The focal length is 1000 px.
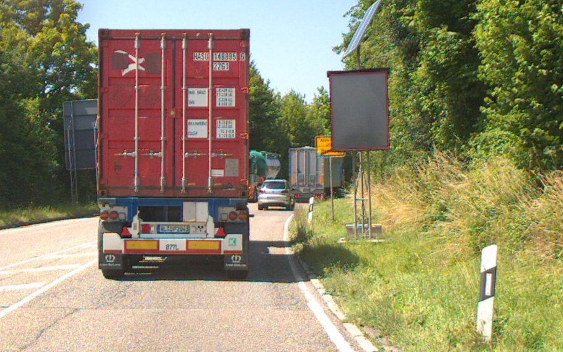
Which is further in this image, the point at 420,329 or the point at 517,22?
the point at 517,22

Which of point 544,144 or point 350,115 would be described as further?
point 350,115

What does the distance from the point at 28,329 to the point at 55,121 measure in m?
47.1

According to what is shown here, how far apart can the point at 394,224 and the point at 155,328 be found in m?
15.4

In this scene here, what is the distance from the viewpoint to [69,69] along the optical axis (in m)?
55.7

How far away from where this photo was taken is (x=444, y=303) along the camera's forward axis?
10709 mm

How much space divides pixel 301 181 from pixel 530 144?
5616cm

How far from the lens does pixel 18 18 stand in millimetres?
55874

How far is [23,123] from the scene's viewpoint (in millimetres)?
47912

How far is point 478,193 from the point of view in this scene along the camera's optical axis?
1755 cm

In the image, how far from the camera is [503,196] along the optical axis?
56.9 ft

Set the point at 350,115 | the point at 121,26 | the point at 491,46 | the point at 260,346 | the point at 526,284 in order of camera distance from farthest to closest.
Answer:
1. the point at 350,115
2. the point at 491,46
3. the point at 121,26
4. the point at 526,284
5. the point at 260,346

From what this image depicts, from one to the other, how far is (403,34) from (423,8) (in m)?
2.45

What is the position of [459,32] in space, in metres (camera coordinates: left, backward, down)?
(-4.50, -25.90, -3.48)

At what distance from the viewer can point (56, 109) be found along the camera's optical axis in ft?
181

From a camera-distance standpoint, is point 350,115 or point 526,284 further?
point 350,115

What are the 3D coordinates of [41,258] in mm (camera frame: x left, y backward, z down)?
(4818, -19808, 1586)

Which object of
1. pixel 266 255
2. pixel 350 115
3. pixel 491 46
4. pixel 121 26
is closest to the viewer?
pixel 121 26

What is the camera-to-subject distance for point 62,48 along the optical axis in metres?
55.4

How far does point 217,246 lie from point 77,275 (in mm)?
2690

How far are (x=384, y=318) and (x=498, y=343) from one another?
2.44 metres

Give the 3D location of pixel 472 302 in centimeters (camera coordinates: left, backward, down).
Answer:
(-202, -1078, 128)

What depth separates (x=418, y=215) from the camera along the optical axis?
72.0 ft
